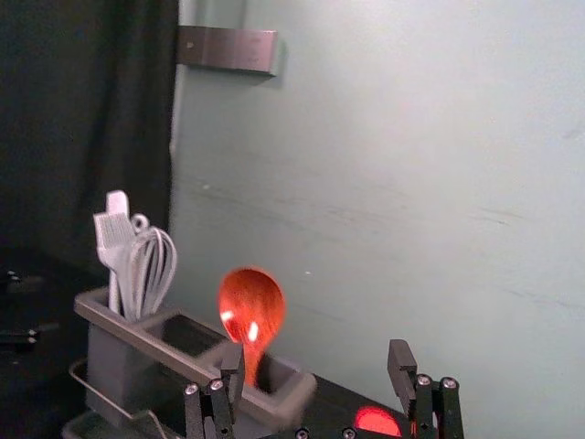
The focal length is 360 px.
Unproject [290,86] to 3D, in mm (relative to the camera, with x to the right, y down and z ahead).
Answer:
(-4, -306, 821)

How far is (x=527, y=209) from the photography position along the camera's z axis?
0.68 metres

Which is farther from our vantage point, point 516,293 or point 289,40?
point 289,40

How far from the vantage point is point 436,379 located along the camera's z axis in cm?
78.5

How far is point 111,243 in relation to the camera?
330 mm

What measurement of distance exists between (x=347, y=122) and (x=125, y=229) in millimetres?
568

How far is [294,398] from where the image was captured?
0.876 ft

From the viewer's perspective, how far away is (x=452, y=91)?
2.278ft

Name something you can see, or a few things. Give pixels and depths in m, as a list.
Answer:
- red cap [377, 422]: 0.245 m

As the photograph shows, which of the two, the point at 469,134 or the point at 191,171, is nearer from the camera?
the point at 469,134

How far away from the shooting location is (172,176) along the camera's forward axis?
989 mm

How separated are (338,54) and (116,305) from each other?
66.2 cm

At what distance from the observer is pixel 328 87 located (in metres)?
0.79

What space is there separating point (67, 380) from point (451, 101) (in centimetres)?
77.6

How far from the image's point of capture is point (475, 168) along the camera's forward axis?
2.293ft

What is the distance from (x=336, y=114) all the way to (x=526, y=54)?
362 mm

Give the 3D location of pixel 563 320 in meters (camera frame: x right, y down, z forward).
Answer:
(0.515, 0.190, 0.676)

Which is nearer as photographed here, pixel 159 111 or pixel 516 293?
pixel 516 293
